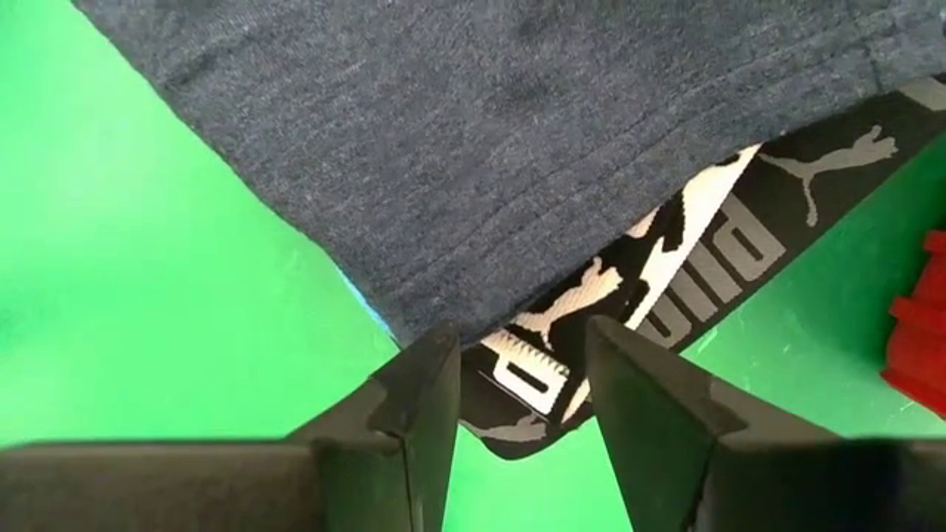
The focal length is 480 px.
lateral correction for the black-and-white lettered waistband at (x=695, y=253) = 0.053 m right.
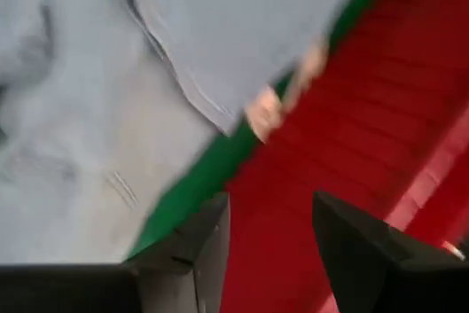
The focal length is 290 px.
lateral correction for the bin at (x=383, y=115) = 0.160 m right.
